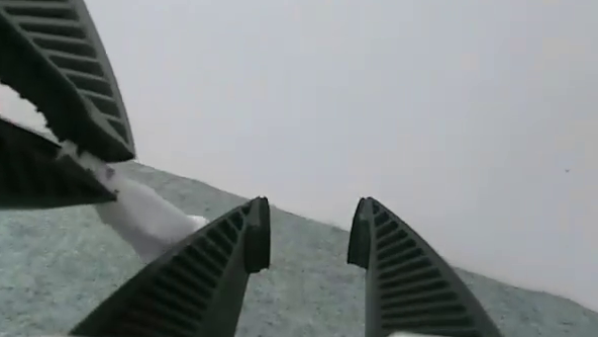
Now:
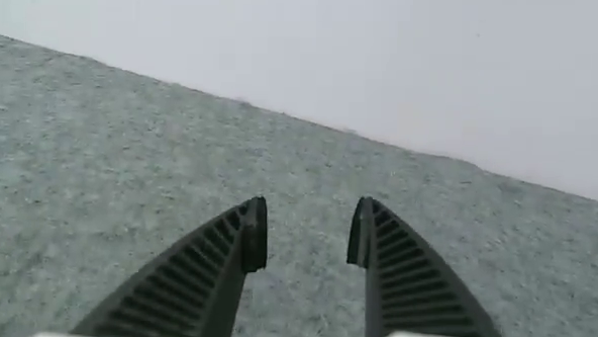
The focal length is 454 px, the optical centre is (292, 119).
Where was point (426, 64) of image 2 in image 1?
[522, 199]
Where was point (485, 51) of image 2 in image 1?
[583, 190]
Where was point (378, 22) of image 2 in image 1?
[470, 158]
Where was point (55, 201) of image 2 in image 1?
hidden
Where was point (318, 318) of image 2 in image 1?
out of view
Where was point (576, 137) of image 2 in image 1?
out of view
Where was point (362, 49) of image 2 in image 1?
[455, 181]
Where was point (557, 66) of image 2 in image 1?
out of view
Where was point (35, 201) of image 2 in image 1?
hidden
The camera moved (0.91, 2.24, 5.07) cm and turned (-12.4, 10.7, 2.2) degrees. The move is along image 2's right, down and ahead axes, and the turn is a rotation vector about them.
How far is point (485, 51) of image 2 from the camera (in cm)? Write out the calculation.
Same point in image 1: (583, 190)
Lens distortion: small
Corrected for the turn = (583, 190) rotated by (12.4, -10.7, -2.2) degrees = (474, 80)
Disparity in y = 80 - 51 = 29 px
Pixels from centre = 80 - 119 = -39 px
Depth = (focal length * move down - pixels from centre * move ahead) / disparity = (454 * 2.24 - (-39) * 5.07) / 29 = (1016.96 - (-197.73)) / 29 = 1214.69 / 29 = 41.9 cm
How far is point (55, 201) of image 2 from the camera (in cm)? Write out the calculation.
Same point in image 1: hidden, so can't triangulate
Depth ≈ 30.8 cm
